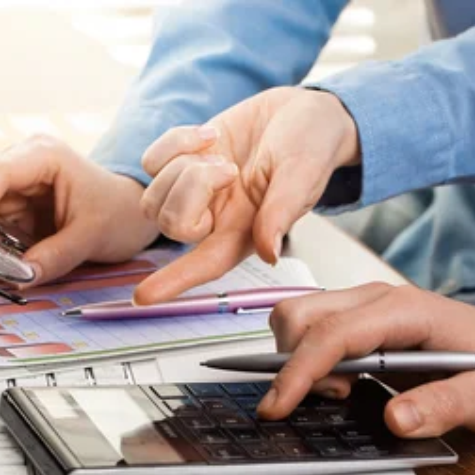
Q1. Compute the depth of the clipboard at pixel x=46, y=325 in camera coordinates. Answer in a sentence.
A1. The clipboard at pixel x=46, y=325 sits 1117 millimetres from the camera.

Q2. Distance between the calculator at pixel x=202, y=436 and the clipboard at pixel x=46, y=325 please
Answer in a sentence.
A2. The clipboard at pixel x=46, y=325 lies at a distance from the calculator at pixel x=202, y=436 of about 180 millimetres.

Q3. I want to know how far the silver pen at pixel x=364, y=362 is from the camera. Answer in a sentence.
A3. The silver pen at pixel x=364, y=362 is at a depth of 1037 millimetres.

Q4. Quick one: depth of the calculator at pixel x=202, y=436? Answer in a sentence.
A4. The calculator at pixel x=202, y=436 appears at a camera distance of 968 millimetres.

